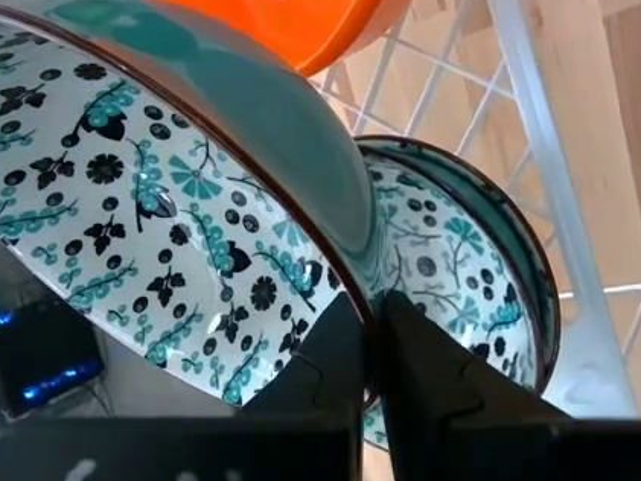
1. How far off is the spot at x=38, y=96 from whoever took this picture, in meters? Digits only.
0.136
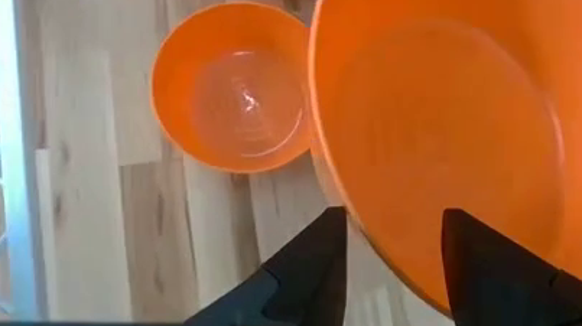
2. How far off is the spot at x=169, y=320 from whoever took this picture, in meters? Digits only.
0.336
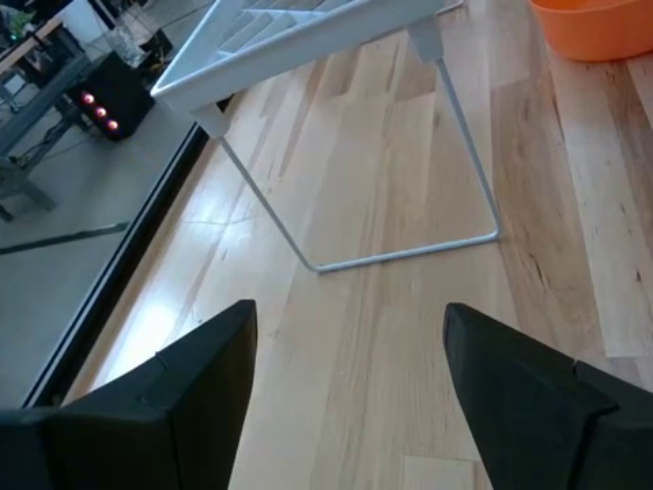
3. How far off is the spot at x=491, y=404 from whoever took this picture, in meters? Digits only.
0.085
